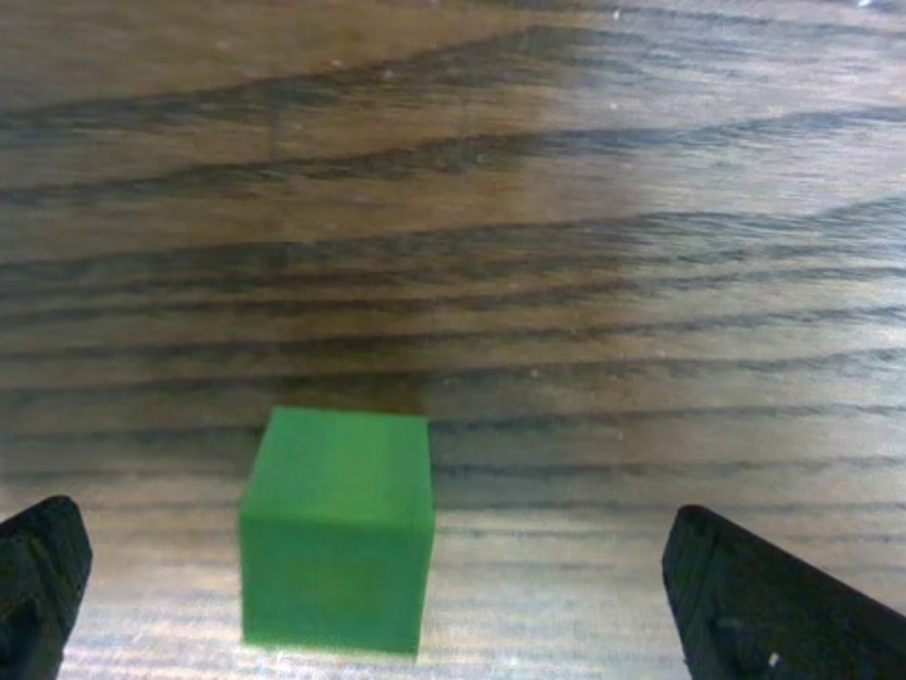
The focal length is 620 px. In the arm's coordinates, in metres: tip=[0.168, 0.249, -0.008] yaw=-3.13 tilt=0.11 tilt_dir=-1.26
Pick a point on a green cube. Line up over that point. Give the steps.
Green cube: pixel (335, 529)
Going straight down, the gripper lands at: (374, 536)
Offset right in the picture ≈ -0.005 m
Offset up in the picture ≈ 0.014 m
Picture right, in the arm's axes = (cos(yaw), sin(yaw)) = (cos(-3.13), sin(-3.13)) = (-1.000, -0.012)
Picture up, in the arm's axes = (-sin(yaw), cos(yaw)) = (0.012, -1.000)
Move = offset right × picture right + offset up × picture up = -0.005 × (-1.000, -0.012) + 0.014 × (0.012, -1.000) = (0.005, -0.014) m
Goal = tip + move = (0.168, 0.249) + (0.005, -0.014) = (0.173, 0.235) m
Length of the move = √(0.005² + (-0.014)²) = 0.015 m
Lined up before the move (within 0.02 m)? 0.015 < 0.02, so yes
